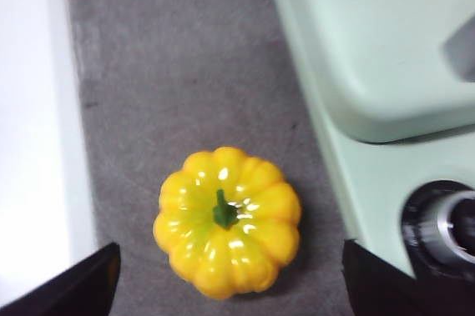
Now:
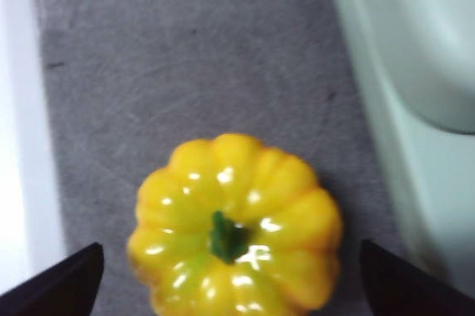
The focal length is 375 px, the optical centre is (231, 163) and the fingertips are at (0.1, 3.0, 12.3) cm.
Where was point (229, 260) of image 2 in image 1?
[226, 226]
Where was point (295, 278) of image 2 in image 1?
[268, 236]
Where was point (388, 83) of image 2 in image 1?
[326, 113]
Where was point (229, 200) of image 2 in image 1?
[225, 188]
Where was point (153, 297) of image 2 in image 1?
[173, 255]
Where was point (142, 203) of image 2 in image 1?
[165, 193]
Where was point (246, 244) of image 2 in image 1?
[237, 216]
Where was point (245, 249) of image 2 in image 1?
[236, 219]
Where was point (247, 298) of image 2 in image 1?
[238, 251]
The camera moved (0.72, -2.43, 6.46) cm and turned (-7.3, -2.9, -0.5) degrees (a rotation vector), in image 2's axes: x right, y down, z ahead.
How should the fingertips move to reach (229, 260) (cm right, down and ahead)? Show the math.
Match in image 1: (226, 226)
Lens distortion: small
With the camera's turn undone = (226, 226) rotated by (7.3, 2.9, 0.5) degrees = (245, 178)
Parallax in y = 178 − 260 = -82 px
Pixels from centre = 178 − 163 = 15 px
Depth = (focal length × move down − pixels from centre × move ahead) / parallax = (375 × (-2.43) − 15 × 6.46) / (-82) = (-911.25 − 96.9) / (-82) = -1008.15 / (-82) = 12.3 cm
Right of the camera = (x − centre x) × depth / focal length = (229 − 231) × 12.3 / 375 = -0.1 cm
Down from the camera = (y − centre y) × depth / focal length = (260 − 163) × 12.3 / 375 = 3.2 cm
From the fingertips = (right, down, depth) − fingertips = (-0.1, 3.2, 12.3) − (0.1, 3.0, 12.3) = (-0.2, 0.2, 0.0) cm
Would closing now pinch that exact spot? yes
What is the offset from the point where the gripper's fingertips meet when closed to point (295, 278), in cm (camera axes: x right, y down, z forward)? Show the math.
Match in image 1: (268, 236)
Lens distortion: small
With the camera's turn undone = (268, 236) rotated by (7.3, 2.9, 0.5) degrees = (286, 188)
Parallax in y = 188 − 278 = -90 px
Pixels from centre = 188 − 163 = 25 px
Depth = (focal length × move down − pixels from centre × move ahead) / parallax = (375 × (-2.43) − 25 × 6.46) / (-90) = (-911.25 − 161.5) / (-90) = -1072.75 / (-90) = 11.9 cm
Right of the camera = (x − centre x) × depth / focal length = (295 − 231) × 11.9 / 375 = 2.0 cm
Down from the camera = (y − centre y) × depth / focal length = (278 − 163) × 11.9 / 375 = 3.6 cm
From the fingertips = (right, down, depth) − fingertips = (2.0, 3.6, 11.9) − (0.1, 3.0, 12.3) = (1.9, 0.6, -0.4) cm
Would closing now pinch that exact spot? yes
